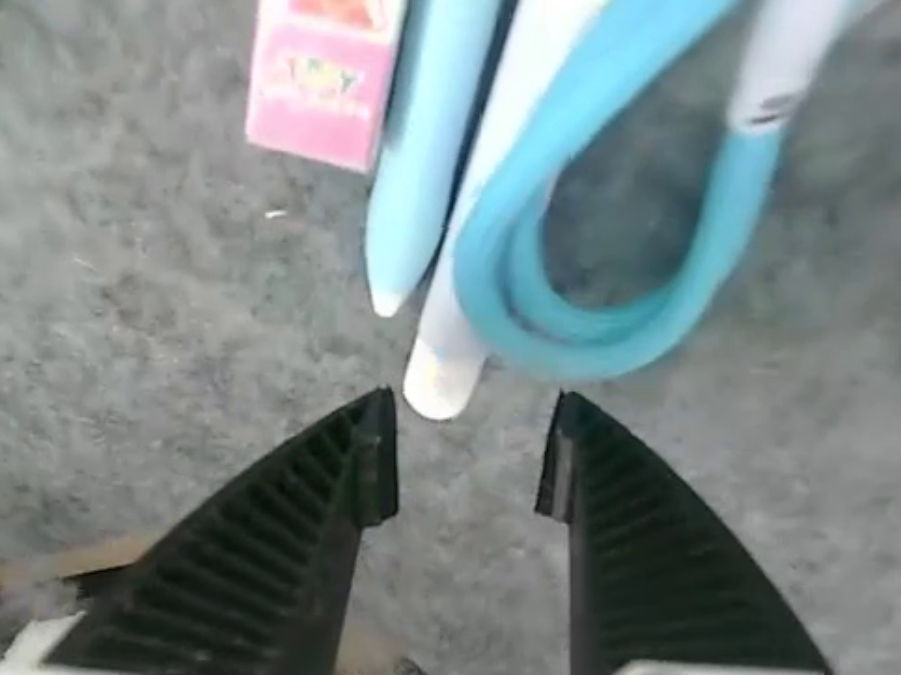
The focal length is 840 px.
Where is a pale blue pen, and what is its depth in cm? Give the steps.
Pixel: (448, 66)
Endpoints: (398, 65), (480, 81)
Span in pixels = √((480 − 398)² + (81 − 65)²) = 84 px
Actual span ≈ 1.1 cm
Distance = focal length × actual span / span in pixels = 840 × 1.1 / 84 = 11.0 cm
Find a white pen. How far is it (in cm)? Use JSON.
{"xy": [523, 64], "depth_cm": 11.1}
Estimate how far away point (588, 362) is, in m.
0.135
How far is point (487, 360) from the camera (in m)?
0.145
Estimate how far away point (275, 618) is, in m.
0.088
